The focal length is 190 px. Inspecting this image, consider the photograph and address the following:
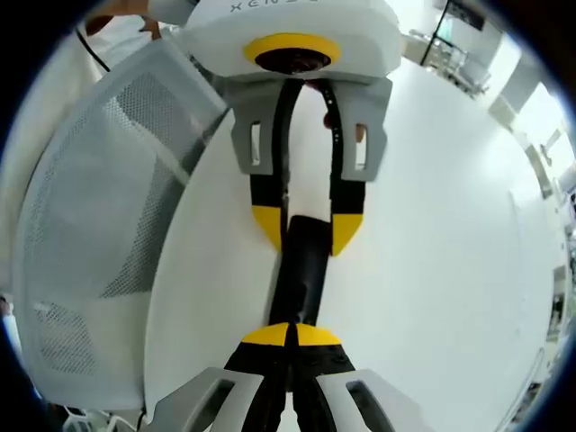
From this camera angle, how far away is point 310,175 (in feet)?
0.607

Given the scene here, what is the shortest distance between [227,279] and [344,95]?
16.1 centimetres

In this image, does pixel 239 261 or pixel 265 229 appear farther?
pixel 239 261

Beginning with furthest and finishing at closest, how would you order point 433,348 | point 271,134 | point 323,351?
point 433,348 > point 271,134 > point 323,351

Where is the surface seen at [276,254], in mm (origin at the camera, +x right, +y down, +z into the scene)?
(-11, 20, 163)

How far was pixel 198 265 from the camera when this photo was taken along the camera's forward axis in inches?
6.31

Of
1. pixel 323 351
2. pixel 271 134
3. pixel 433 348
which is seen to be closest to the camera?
pixel 323 351

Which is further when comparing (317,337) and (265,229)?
(265,229)

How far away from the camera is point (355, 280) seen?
0.156 m

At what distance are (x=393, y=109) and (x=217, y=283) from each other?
0.340 m

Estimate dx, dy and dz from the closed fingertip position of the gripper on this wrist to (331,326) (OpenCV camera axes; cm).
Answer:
(2.5, 2.6, 1.8)

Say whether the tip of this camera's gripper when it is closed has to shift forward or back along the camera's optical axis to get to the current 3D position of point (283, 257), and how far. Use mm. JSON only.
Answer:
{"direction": "forward", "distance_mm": 24}

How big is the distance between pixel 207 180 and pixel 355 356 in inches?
8.95

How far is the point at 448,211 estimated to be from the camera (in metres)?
0.175

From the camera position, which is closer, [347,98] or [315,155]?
[347,98]

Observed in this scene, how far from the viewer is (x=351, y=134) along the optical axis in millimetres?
92

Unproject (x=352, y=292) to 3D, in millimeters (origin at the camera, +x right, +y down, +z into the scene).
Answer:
(54, 54, 153)

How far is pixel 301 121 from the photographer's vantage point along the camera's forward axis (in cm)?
20.9

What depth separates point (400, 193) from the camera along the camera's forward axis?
18.0 centimetres

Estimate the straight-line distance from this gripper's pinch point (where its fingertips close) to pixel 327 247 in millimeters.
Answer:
52

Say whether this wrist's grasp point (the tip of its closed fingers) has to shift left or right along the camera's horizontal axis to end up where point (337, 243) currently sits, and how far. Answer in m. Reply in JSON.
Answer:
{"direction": "right", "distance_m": 0.024}

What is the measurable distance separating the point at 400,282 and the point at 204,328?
0.608 feet

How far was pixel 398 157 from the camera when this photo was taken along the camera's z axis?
0.640 ft

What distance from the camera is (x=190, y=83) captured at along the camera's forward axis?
0.163 metres

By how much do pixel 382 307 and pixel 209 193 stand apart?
0.656 ft

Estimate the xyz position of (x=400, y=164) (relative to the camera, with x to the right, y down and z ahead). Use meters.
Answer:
(0.133, -0.080, 0.192)

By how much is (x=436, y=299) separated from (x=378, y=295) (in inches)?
2.96
